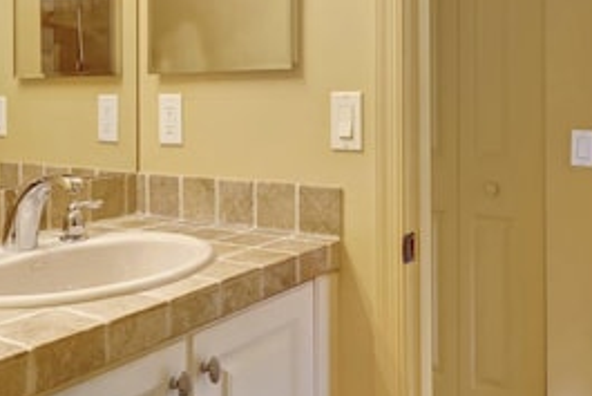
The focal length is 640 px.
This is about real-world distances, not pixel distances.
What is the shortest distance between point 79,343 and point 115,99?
3.00 feet

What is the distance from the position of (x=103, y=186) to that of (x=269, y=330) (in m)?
0.63

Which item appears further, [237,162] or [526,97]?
[526,97]

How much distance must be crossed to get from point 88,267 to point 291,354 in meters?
0.44

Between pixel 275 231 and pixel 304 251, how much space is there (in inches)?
6.7

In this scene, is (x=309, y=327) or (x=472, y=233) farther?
(x=472, y=233)

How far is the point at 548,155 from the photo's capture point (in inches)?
80.0

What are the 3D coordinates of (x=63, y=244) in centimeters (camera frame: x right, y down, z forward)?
(-47, 9, 133)

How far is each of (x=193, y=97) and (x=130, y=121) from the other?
0.67ft

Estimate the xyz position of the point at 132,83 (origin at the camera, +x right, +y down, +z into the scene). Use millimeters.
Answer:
(-413, -293, 1608)

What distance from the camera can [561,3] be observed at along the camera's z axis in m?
1.93

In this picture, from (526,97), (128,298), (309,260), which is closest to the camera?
(128,298)

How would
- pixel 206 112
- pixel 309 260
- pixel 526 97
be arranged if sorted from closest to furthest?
pixel 309 260 < pixel 206 112 < pixel 526 97

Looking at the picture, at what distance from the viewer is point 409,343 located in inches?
52.5

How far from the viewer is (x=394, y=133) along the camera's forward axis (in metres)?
1.24

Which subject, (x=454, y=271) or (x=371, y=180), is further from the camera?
(x=454, y=271)

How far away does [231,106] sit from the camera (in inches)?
57.0

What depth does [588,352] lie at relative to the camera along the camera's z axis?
81.3 inches

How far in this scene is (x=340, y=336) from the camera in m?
1.38

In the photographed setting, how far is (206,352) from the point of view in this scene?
41.9 inches

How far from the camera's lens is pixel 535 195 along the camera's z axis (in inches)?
83.2

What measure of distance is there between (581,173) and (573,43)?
40cm

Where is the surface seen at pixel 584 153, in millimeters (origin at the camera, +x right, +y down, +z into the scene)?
(883, -144, 1960)
